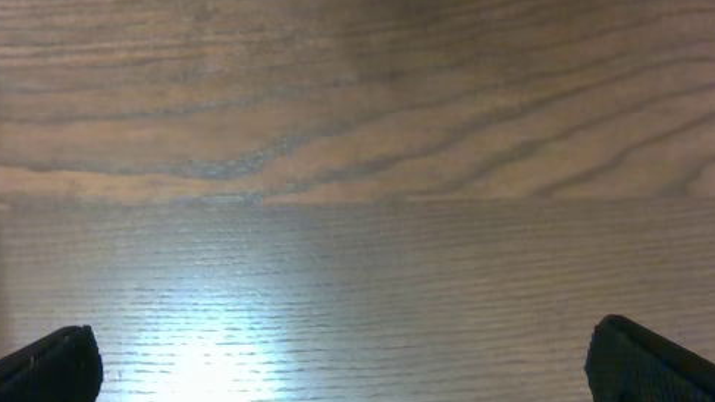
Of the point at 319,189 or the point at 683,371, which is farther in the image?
the point at 319,189

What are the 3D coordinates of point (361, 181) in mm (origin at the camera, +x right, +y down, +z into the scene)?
(2, -11, 251)

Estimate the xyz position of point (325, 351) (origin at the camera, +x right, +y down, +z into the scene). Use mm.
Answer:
(-18, 81, 258)

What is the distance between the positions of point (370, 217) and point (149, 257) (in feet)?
0.400

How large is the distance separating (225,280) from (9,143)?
0.141 meters

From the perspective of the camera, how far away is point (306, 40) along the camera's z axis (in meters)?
0.245

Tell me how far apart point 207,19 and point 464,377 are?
0.767 feet

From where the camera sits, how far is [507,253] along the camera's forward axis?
255 mm

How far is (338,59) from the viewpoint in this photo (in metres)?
0.246

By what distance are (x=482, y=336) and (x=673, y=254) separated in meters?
0.107

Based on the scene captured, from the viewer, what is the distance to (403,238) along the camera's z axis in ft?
0.832

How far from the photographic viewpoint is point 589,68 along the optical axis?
0.811 feet

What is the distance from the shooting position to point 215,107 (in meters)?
0.247

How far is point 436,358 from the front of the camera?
0.259 metres

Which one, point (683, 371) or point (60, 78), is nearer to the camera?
point (683, 371)

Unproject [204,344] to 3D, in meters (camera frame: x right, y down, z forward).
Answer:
(-0.084, 0.078, 0.257)

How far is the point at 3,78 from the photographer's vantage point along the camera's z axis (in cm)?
24.5

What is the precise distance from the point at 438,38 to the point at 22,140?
23.0cm

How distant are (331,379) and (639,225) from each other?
181mm

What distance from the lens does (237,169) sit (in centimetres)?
25.0
